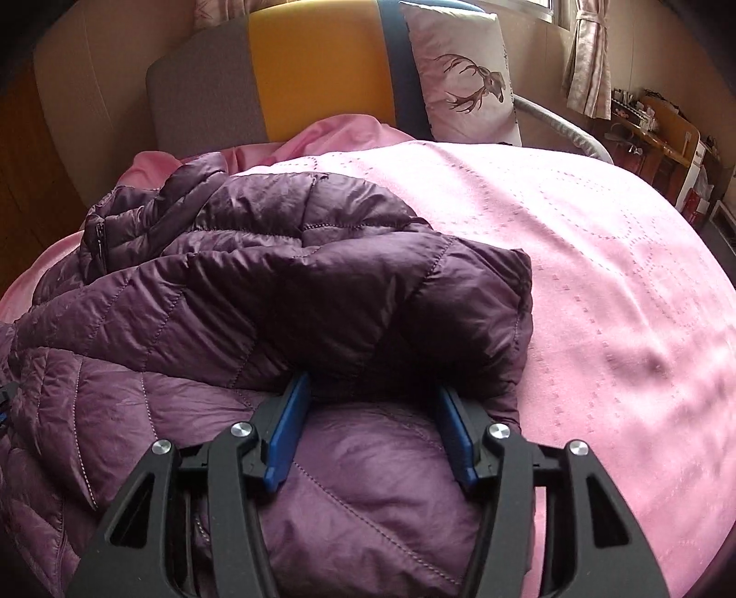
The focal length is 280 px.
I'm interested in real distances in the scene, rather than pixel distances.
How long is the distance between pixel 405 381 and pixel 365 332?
24 millimetres

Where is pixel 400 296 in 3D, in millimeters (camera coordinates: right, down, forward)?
(10, -3, 87)

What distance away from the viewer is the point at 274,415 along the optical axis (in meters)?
0.07

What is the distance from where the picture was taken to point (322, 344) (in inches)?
3.70

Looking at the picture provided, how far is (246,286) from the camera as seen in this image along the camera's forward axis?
0.10 metres

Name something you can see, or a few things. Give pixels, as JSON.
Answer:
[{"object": "pink bed", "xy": [598, 258]}]

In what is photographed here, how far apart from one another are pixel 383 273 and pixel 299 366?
0.149 ft

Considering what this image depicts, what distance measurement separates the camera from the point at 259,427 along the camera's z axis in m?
0.07

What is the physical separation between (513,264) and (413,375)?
54mm

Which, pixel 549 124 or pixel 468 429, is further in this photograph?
pixel 549 124

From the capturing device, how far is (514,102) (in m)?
0.62

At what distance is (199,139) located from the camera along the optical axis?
639 mm

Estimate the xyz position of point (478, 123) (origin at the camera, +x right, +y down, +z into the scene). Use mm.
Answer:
(307, -508, 614)

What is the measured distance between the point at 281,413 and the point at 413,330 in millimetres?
48

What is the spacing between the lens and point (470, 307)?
8.3cm

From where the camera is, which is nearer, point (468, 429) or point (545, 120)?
point (468, 429)

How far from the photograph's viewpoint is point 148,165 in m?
0.55

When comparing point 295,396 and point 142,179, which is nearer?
point 295,396
